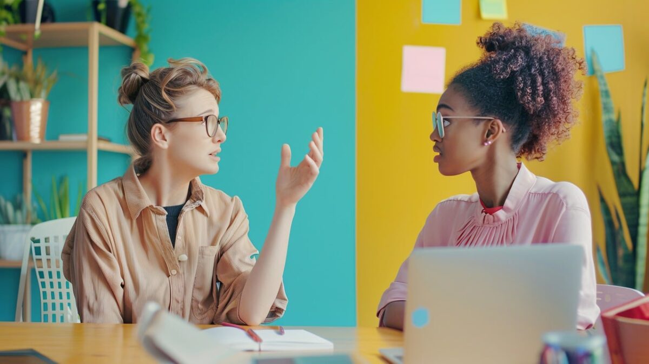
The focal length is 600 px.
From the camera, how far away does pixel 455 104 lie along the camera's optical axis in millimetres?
1731

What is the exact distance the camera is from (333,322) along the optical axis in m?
3.03

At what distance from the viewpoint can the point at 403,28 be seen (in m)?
3.06

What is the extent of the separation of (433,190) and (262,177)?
869 millimetres

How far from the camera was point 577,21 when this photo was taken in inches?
117

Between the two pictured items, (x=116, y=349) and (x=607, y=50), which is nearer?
(x=116, y=349)

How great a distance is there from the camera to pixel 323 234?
305cm

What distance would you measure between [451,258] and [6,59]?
10.5 feet

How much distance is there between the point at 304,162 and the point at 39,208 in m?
2.28

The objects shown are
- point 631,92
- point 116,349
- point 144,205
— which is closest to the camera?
point 116,349

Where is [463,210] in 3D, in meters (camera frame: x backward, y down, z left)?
(-1.76, 0.08, -0.40)

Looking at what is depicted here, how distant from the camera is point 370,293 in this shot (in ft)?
9.95

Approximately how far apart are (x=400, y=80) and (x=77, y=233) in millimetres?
1839

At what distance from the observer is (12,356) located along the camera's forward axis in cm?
120

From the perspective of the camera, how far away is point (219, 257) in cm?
183

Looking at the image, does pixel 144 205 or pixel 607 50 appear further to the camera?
pixel 607 50

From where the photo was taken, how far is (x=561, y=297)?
90cm

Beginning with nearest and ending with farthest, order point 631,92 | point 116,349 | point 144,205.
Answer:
point 116,349, point 144,205, point 631,92

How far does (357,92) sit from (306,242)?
80 cm

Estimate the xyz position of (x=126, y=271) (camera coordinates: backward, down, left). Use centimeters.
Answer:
(-169, 25, 55)

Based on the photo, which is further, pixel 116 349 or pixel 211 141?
pixel 211 141

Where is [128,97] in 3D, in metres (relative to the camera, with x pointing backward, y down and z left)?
(-1.94, -0.27, 0.63)

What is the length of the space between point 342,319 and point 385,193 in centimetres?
66
